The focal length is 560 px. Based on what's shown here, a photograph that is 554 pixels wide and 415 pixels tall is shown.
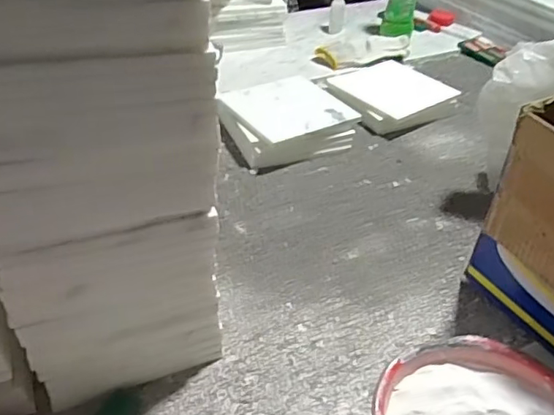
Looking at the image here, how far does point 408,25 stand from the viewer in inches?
43.53

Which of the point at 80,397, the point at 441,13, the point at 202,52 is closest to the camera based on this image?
the point at 202,52

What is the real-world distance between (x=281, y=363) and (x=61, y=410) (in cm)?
19.5

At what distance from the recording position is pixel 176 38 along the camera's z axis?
1.092 ft

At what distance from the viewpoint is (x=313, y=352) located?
1.739ft

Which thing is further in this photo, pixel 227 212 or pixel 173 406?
pixel 227 212

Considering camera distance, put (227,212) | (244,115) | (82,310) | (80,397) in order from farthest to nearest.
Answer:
(244,115), (227,212), (80,397), (82,310)

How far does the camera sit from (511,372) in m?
0.457

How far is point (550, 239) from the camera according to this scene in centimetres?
48.1

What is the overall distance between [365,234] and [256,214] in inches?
5.43

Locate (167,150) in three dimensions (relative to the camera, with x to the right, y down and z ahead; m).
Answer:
(-0.071, -0.037, 0.371)

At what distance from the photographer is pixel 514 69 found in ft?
2.122

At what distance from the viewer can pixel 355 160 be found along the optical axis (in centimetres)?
79.9

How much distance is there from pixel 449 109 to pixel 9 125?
2.354 ft

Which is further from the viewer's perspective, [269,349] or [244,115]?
[244,115]

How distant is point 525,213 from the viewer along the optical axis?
1.636 feet

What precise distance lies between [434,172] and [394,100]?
14.9 centimetres

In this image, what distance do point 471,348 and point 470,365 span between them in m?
0.015

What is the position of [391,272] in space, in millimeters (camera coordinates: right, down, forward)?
(128, 73, 622)

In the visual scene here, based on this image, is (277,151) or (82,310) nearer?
(82,310)

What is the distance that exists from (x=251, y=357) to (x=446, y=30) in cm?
91.5

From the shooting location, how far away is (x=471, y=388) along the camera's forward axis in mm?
450

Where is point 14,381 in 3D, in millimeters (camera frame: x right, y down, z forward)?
(-212, 141, 449)
